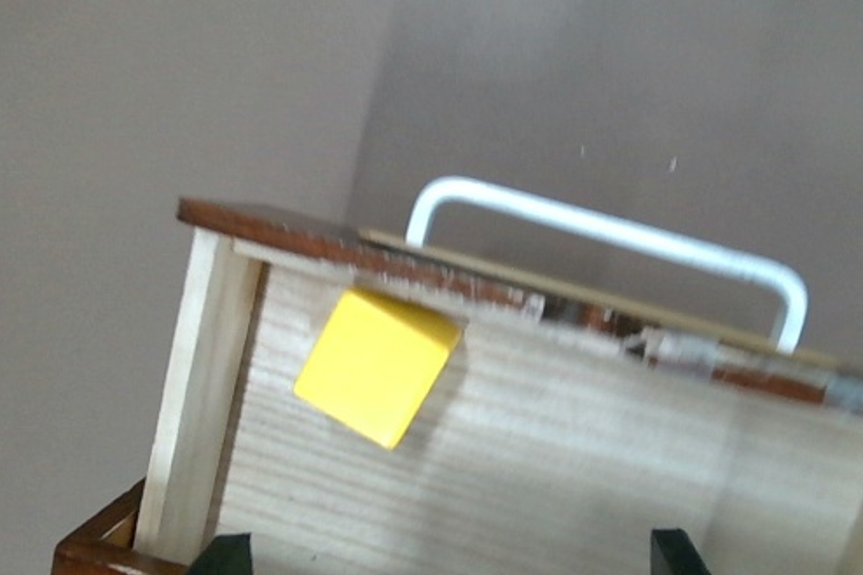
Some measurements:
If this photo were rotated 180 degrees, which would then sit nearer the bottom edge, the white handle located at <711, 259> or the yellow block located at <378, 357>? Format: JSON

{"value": "the white handle"}

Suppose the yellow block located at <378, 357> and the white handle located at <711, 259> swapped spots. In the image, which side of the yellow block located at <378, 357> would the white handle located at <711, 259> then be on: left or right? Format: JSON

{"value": "left"}

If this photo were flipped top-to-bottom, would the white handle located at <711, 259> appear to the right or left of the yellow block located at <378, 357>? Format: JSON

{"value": "right"}

